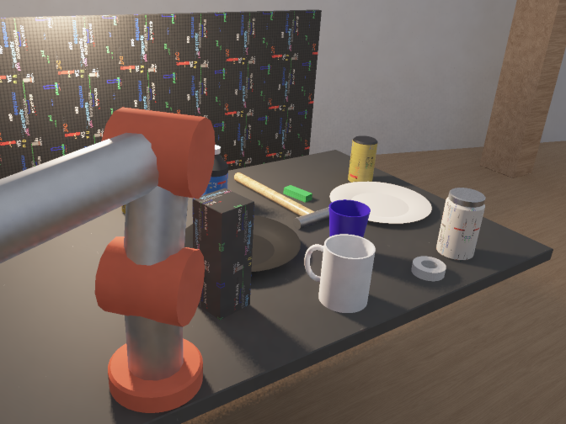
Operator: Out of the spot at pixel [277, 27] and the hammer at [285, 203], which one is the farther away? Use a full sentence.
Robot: In this photo, of the spot at pixel [277, 27] and the hammer at [285, 203], the more distant one is the spot at pixel [277, 27].
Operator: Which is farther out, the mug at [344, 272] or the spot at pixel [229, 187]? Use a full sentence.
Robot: Of the mug at [344, 272] and the spot at pixel [229, 187], the one with the larger depth is the spot at pixel [229, 187].
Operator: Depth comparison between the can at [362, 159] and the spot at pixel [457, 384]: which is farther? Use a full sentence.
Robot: Comparing how far the can at [362, 159] and the spot at pixel [457, 384] are from the camera, the farther is the spot at pixel [457, 384].
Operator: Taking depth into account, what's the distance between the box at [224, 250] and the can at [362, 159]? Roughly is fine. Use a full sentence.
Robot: The actual distance between the box at [224, 250] and the can at [362, 159] is close to 2ft.
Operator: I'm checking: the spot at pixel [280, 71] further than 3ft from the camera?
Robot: Yes.
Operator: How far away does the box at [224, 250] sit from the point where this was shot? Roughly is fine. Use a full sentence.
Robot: From where the picture was taken, the box at [224, 250] is about 3ft away.
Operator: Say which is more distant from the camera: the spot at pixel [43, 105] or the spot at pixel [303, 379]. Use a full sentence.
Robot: Of the spot at pixel [43, 105] and the spot at pixel [303, 379], the more remote from the camera is the spot at pixel [303, 379].
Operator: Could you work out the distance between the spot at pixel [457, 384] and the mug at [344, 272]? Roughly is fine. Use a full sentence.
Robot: The straight-line distance between the spot at pixel [457, 384] and the mug at [344, 272] is 4ft.
